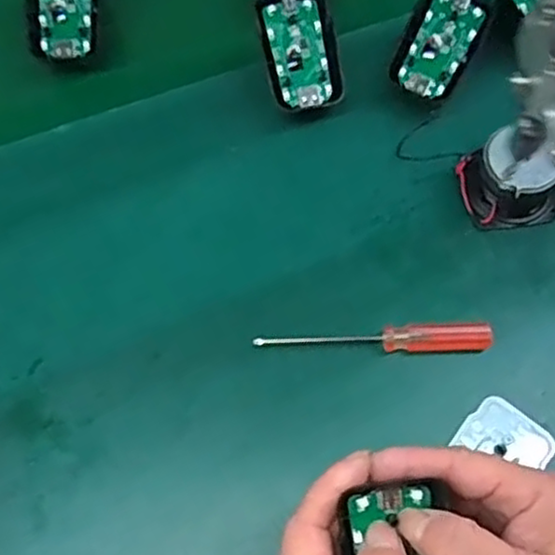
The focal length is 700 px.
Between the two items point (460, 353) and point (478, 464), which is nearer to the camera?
point (478, 464)

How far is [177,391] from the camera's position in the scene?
0.38 m

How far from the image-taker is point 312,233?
0.41 metres

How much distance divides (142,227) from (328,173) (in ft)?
0.37

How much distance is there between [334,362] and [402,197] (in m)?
0.11

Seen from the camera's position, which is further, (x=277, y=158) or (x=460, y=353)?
(x=277, y=158)

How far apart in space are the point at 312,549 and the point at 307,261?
185mm

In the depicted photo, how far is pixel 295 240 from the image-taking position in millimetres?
412

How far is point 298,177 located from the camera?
1.394 ft

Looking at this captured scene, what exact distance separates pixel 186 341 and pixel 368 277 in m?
0.11

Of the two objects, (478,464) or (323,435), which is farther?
(323,435)

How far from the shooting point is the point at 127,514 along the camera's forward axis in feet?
1.15

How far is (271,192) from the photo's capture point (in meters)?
0.42

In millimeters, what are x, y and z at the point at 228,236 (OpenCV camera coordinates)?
(-28, -23, 415)

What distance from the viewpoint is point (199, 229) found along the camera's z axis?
0.42 meters

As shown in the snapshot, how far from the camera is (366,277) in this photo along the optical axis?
0.40 metres

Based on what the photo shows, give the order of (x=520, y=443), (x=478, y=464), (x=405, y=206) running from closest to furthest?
(x=478, y=464)
(x=520, y=443)
(x=405, y=206)

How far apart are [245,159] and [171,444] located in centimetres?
17.5

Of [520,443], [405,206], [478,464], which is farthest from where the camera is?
[405,206]

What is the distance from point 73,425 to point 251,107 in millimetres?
216

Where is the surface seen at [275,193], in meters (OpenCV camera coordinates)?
(-0.001, -0.049, 0.423)

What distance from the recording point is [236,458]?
0.36 meters

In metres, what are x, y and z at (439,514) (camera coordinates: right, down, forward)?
(0.062, 0.091, 0.260)
